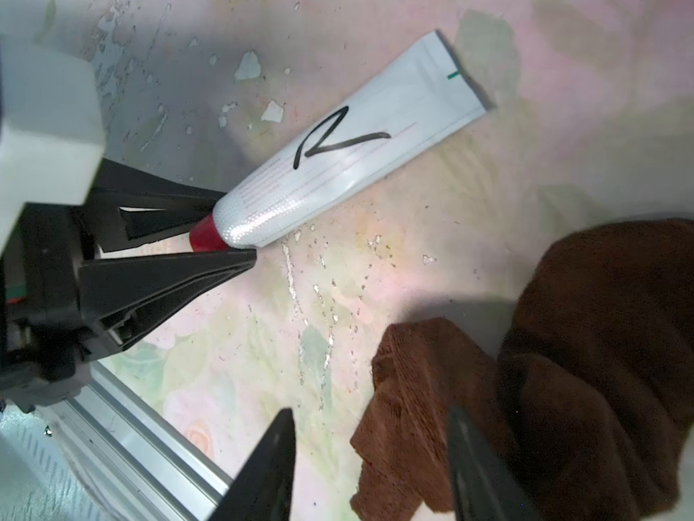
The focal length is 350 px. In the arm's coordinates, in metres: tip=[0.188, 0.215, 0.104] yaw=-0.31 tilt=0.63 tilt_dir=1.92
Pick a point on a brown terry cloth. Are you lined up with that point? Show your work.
Brown terry cloth: pixel (431, 370)
Where the gripper would land if lowered vertically: (415, 351)
Error right in the picture ≈ 0.008 m
Error up in the picture ≈ -0.005 m
Picture right, in the arm's axes = (cos(yaw), sin(yaw)) = (cos(-0.31), sin(-0.31)) = (0.952, -0.305)
Picture up, in the arm's axes = (-sin(yaw), cos(yaw)) = (0.305, 0.952)
Move = error right · picture right + error up · picture up = 0.008 · (0.952, -0.305) + (-0.005) · (0.305, 0.952) = (0.006, -0.007) m
Target = tip + move = (0.188, 0.215) + (0.006, -0.007) = (0.194, 0.208) m
Length of the move = √(0.006² + (-0.007)²) = 0.009 m
Lined up (within 0.02 m)? 0.009 < 0.02, so yes
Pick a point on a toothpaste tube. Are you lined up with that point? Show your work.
Toothpaste tube: pixel (417, 102)
Where the gripper would land if lowered vertically: (415, 351)
Error right in the picture ≈ -0.008 m
Error up in the picture ≈ 0.110 m
Picture right, in the arm's axes = (cos(yaw), sin(yaw)) = (cos(-0.31), sin(-0.31)) = (0.952, -0.305)
Picture up, in the arm's axes = (-sin(yaw), cos(yaw)) = (0.305, 0.952)
Move = error right · picture right + error up · picture up = -0.008 · (0.952, -0.305) + 0.110 · (0.305, 0.952) = (0.026, 0.107) m
Target = tip + move = (0.188, 0.215) + (0.026, 0.107) = (0.214, 0.322) m
Length of the move = √(0.026² + 0.107²) = 0.110 m
Lined up (within 0.02 m)? 0.110 ≥ 0.02, so no
